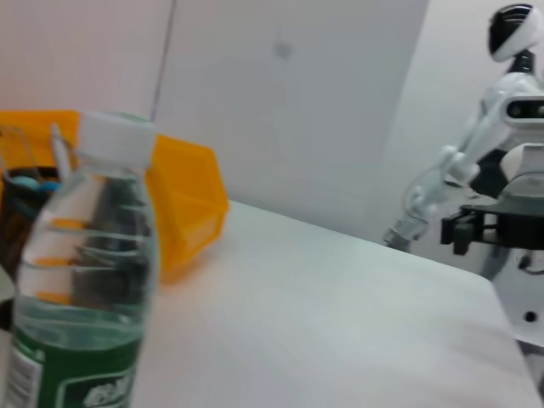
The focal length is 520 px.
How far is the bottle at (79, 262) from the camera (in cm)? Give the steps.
Physical size ≈ 5.8 cm
Opposite edges: (22, 256), (157, 271)
Size in pixels = √((157 − 22)² + (271 − 256)²) = 136 px
Depth = focal length × physical size ÷ size in pixels = 520 × 5.8 ÷ 136 = 22.2 cm
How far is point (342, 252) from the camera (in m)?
0.719
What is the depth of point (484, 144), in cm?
179.5
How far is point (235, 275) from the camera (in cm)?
54.8
